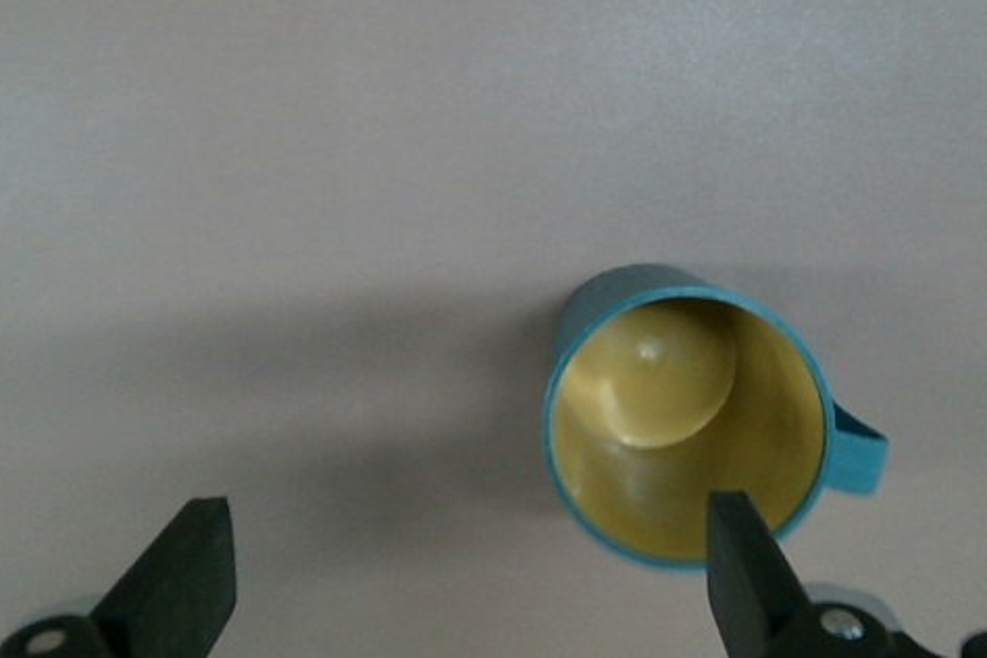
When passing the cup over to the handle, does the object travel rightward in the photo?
yes

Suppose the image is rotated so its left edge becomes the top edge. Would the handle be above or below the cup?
below

